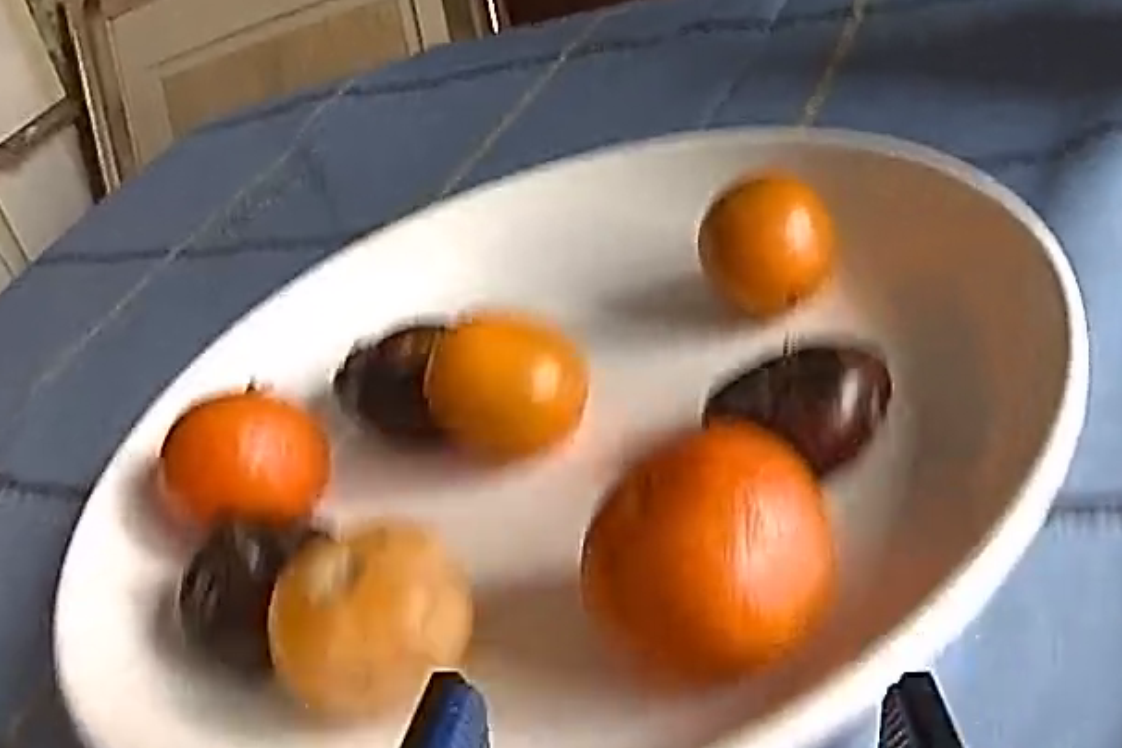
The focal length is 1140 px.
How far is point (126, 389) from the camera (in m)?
0.42
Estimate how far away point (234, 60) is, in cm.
128.2
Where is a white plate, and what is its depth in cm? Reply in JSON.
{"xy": [952, 278], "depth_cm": 28.1}
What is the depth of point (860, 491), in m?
0.25
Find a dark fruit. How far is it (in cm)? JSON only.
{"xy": [819, 395], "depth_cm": 24.0}
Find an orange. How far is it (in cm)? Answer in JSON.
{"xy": [704, 561], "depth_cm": 19.2}
